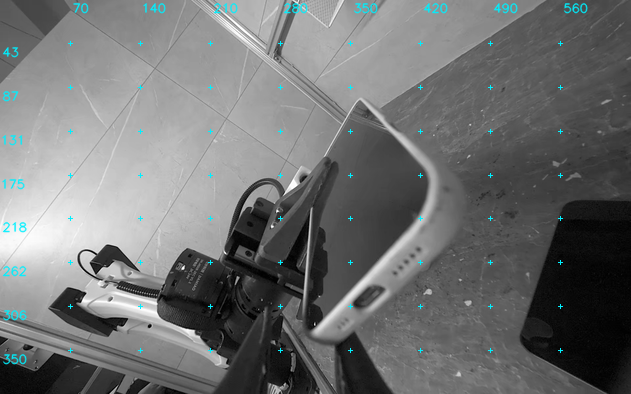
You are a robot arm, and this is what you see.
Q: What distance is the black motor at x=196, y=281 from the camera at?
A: Approximately 21.4 centimetres
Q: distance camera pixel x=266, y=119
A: Approximately 82.4 centimetres
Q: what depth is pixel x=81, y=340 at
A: Approximately 58.0 centimetres
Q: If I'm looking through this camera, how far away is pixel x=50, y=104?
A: Approximately 61.1 centimetres
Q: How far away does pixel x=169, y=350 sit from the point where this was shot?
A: Approximately 65.5 centimetres
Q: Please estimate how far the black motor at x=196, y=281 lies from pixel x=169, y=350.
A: Approximately 63.3 centimetres
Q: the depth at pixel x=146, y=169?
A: Approximately 67.8 centimetres
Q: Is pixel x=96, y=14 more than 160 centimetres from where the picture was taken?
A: Nope
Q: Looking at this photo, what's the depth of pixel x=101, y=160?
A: Approximately 64.1 centimetres
